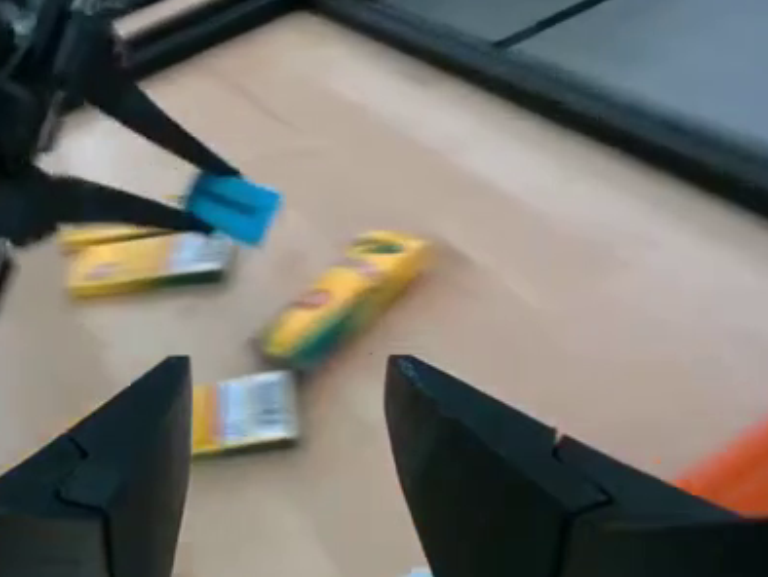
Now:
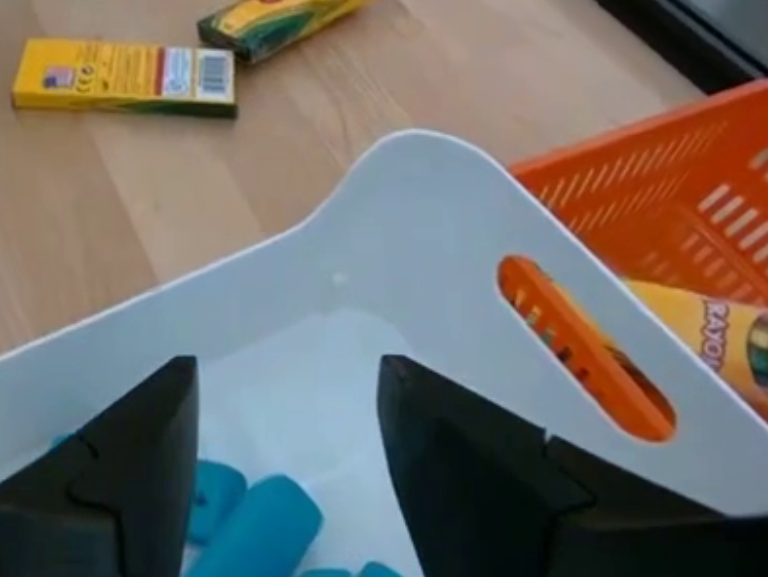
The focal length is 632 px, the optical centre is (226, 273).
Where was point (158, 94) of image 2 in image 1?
[215, 442]
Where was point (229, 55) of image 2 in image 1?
[283, 376]
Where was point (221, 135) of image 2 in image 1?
[285, 470]
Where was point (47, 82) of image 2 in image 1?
hidden
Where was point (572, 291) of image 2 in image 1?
out of view
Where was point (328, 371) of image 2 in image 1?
out of view
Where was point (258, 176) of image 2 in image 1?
[331, 520]
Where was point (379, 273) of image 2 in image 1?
out of view
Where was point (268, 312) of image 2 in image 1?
out of view
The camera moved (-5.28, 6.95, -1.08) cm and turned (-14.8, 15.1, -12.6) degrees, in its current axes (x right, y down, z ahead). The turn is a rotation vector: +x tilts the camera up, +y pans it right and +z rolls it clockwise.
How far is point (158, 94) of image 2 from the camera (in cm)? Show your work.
Same point in image 1: (215, 442)
Lens distortion: small
Corrected for the turn = (215, 442) rotated by (14.8, -15.1, 12.6) degrees = (28, 254)
Parallax in y = 254 - 94 = 160 px
Pixels from centre = 254 - 273 = -19 px
Depth = (focal length * move down - pixels from centre * move ahead) / parallax = (632 * 6.95 - (-19) * (-1.08)) / 160 = (4392.4 - 20.52) / 160 = 4371.88 / 160 = 27.3 cm
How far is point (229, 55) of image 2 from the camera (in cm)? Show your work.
Same point in image 1: (283, 376)
Lens distortion: small
Corrected for the turn = (283, 376) rotated by (14.8, -15.1, 12.6) degrees = (110, 204)
Parallax in y = 204 - 55 = 149 px
Pixels from centre = 204 - 273 = -69 px
Depth = (focal length * move down - pixels from centre * move ahead) / parallax = (632 * 6.95 - (-69) * (-1.08)) / 149 = (4392.4 - 74.52) / 149 = 4317.88 / 149 = 29.0 cm
